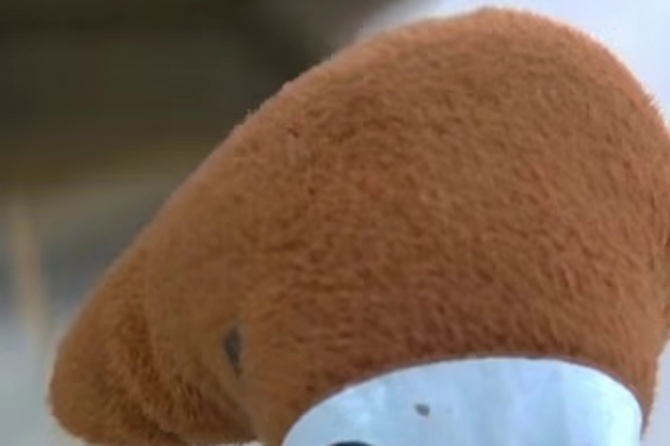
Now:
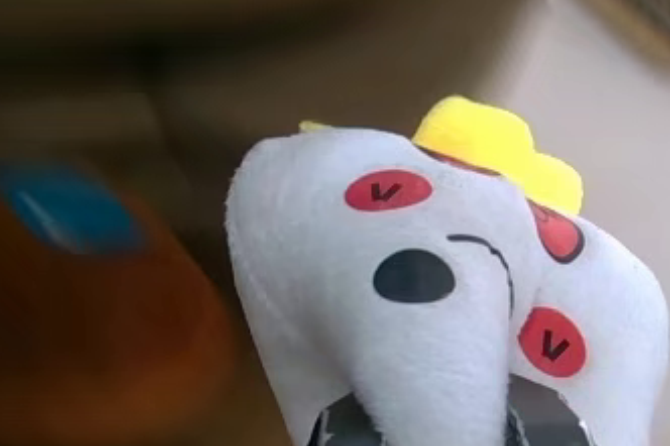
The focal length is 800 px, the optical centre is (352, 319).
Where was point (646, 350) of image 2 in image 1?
moved
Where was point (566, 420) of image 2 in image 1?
on the gripper
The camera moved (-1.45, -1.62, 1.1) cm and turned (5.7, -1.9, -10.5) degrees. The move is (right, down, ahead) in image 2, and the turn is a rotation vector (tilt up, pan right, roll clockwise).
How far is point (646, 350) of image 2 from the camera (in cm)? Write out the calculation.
Match in image 1: it moved, so can't triangulate
Depth by eye ≈ 11.5 cm
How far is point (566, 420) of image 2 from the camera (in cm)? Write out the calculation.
Match in image 1: it moves with the camera, so can't triangulate
Depth by eye ≈ 7.5 cm
